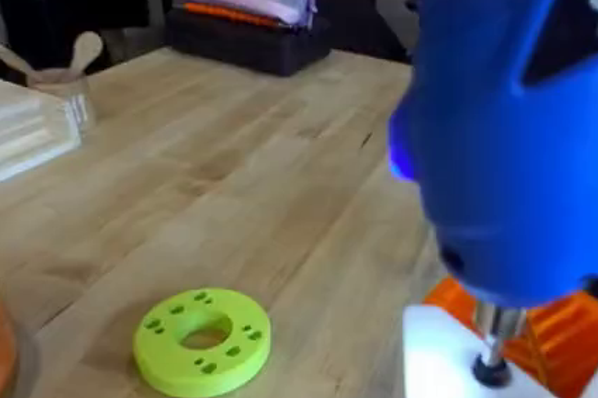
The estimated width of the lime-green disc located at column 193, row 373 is 87 millimeters.
